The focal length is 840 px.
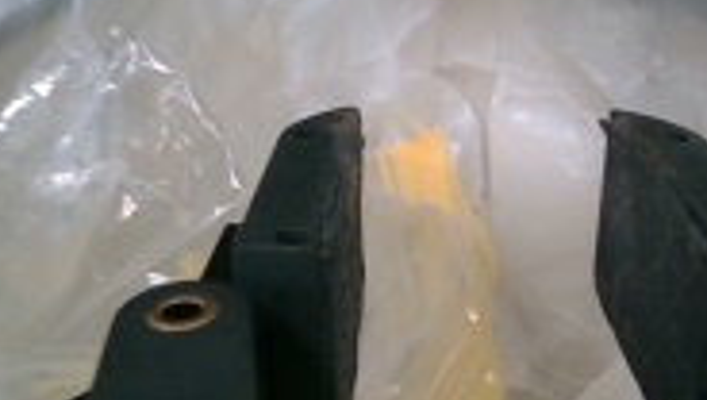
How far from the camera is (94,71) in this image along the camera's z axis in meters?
0.212

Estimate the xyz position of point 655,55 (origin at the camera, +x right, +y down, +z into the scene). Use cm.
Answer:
(7.4, -3.5, 19.7)

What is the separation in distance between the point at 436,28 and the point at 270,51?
0.154 ft

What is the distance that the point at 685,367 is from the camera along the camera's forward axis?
8.1 centimetres

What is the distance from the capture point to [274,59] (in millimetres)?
228

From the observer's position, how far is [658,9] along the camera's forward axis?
19.5 cm

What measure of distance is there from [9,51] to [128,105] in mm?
30

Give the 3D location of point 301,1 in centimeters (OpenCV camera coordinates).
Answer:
(-1.4, -5.4, 22.5)

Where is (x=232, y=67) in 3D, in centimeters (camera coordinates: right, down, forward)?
(-3.2, -3.6, 22.5)

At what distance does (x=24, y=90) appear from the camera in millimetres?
206

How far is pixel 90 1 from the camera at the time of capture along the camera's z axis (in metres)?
0.210

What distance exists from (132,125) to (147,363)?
0.514 ft

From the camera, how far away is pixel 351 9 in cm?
22.8

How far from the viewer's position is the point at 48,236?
20.7 centimetres

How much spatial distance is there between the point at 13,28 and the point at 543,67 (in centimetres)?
13.3

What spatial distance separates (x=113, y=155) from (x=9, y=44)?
3.6cm

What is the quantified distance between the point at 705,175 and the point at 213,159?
15.6cm

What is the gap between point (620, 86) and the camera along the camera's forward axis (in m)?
0.204
